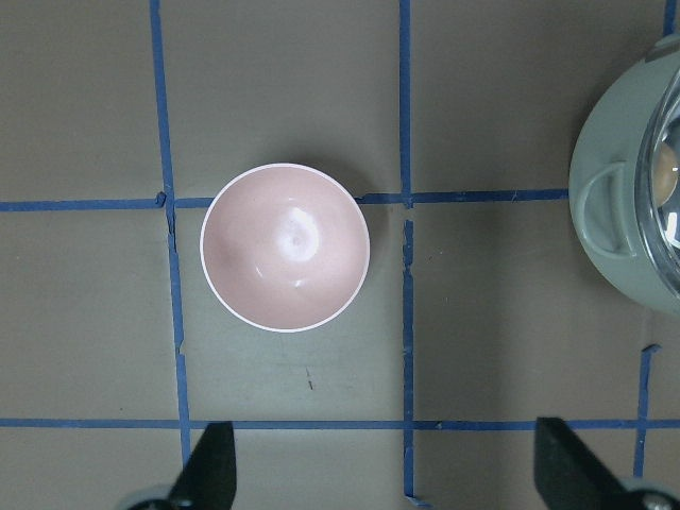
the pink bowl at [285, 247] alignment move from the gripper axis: 7.0 cm to the left and 3.2 cm up
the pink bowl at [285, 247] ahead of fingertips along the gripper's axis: 33.3 cm
